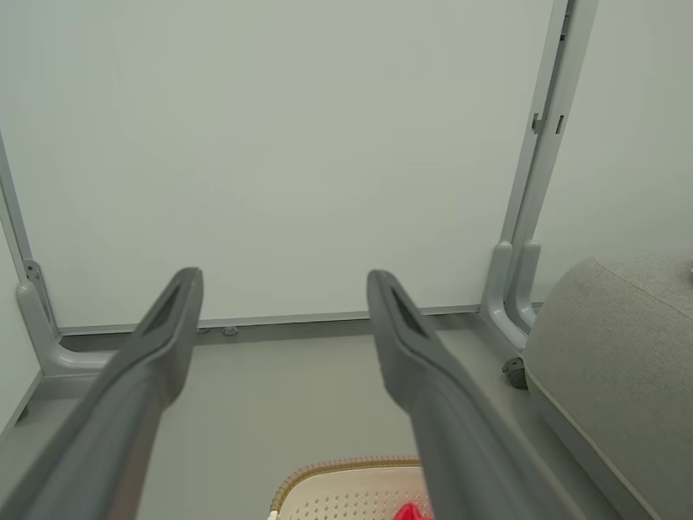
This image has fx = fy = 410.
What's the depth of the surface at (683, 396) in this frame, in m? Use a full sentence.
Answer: The distance from the camera to the surface at (683, 396) is 0.497 m.
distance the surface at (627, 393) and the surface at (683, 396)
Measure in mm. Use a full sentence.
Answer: The segment joining the surface at (627, 393) and the surface at (683, 396) has a length of 66 mm.
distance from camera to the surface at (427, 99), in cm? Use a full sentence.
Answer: In camera coordinates, the surface at (427, 99) has a depth of 76.5 cm.
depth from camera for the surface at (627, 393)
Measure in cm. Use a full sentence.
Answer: The camera is separated from the surface at (627, 393) by 55.7 cm.
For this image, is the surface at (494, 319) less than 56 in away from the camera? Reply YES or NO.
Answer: YES
